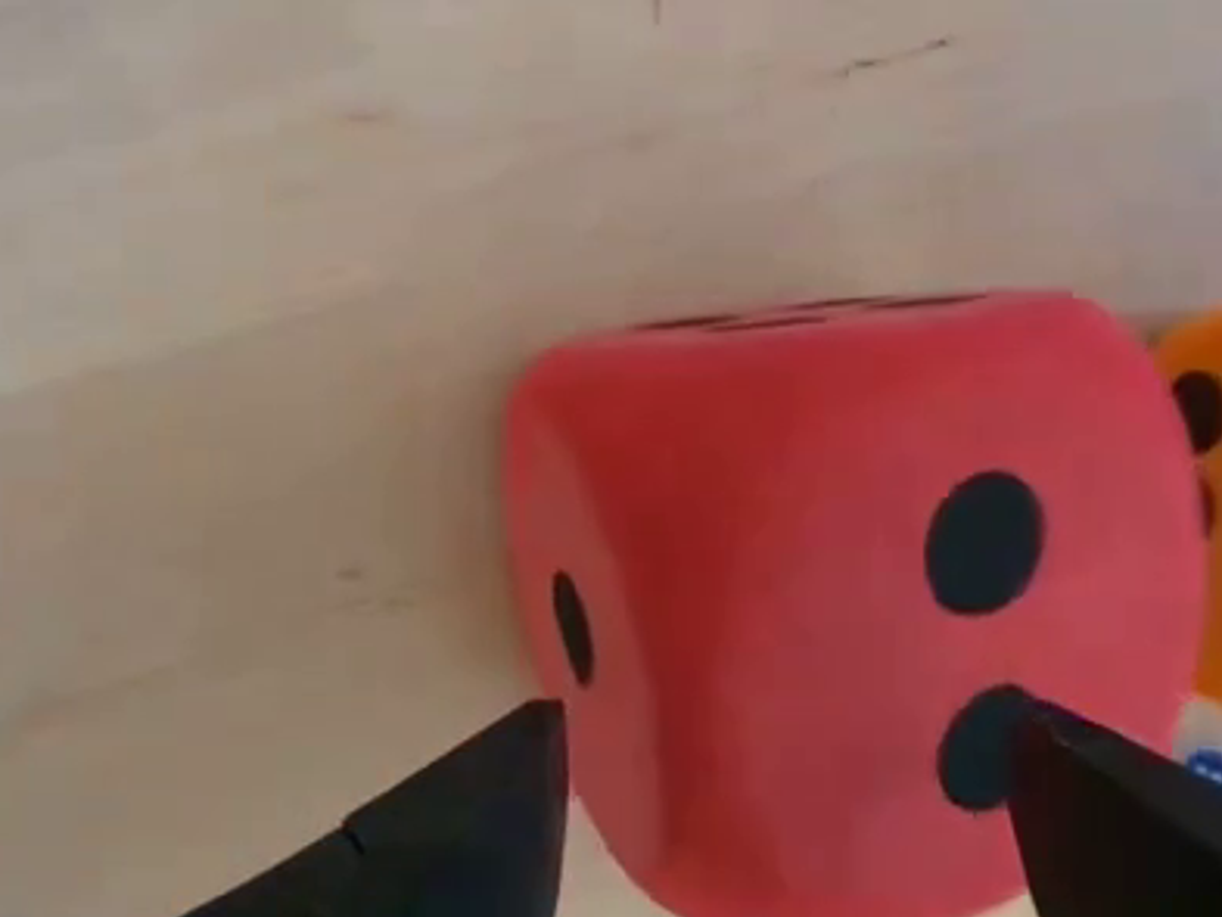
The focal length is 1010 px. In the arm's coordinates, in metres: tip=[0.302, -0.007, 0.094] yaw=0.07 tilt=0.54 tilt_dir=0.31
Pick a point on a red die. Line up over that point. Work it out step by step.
Red die: at (847, 623)
Spot straight below the gripper: (700, 699)
Error right in the picture ~ 0.018 m
Error up in the picture ~ 0.008 m
Picture right, in the arm's axes = (cos(yaw), sin(yaw)) = (cos(0.07), sin(0.07)) = (0.998, 0.070)
Picture up, in the arm's axes = (-sin(yaw), cos(yaw)) = (-0.070, 0.998)
Move = error right * picture right + error up * picture up = 0.018 * (0.998, 0.070) + 0.008 * (-0.070, 0.998) = (0.017, 0.009) m
Goal = tip + move = (0.302, -0.007) + (0.017, 0.009) = (0.319, 0.002) m
Length of the move = sqrt(0.017**2 + 0.009**2) = 0.019 m
Lined up before the move (within 0.02 m)? 0.019 < 0.02, so yes
